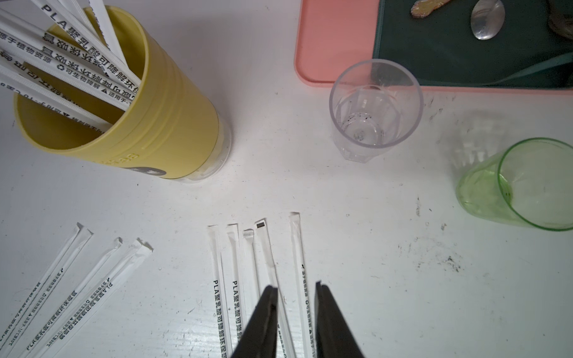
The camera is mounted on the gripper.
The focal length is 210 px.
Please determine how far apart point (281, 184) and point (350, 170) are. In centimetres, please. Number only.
9.2
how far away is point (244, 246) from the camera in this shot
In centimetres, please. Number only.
27.6
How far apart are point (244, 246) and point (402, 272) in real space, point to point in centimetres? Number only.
19.3
